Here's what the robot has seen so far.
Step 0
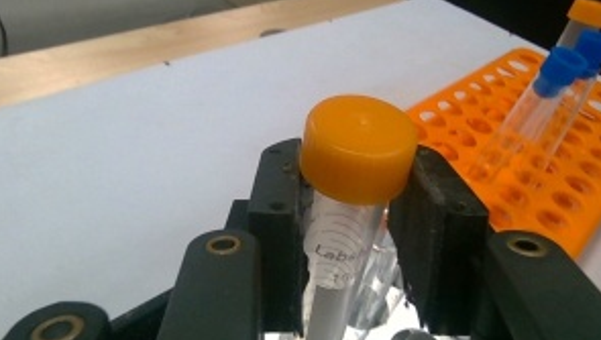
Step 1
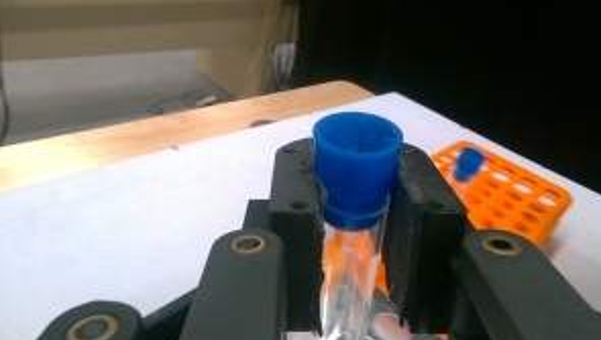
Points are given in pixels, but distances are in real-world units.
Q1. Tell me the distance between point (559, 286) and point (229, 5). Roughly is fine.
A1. Roughly 73 inches.

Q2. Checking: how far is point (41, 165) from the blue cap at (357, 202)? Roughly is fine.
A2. Roughly 17 inches.

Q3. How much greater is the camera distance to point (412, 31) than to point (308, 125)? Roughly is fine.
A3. Roughly 32 inches.

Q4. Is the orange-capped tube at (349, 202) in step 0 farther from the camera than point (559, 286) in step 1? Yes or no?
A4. Yes.

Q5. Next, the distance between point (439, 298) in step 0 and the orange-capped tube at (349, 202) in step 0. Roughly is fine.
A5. Roughly 1 inch.

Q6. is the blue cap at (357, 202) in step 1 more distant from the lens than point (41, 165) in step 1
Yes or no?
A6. No.

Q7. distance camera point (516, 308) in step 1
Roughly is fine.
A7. Roughly 2 inches.

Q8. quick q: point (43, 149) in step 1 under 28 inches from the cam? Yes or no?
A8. Yes.

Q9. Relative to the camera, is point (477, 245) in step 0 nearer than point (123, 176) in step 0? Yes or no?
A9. Yes.

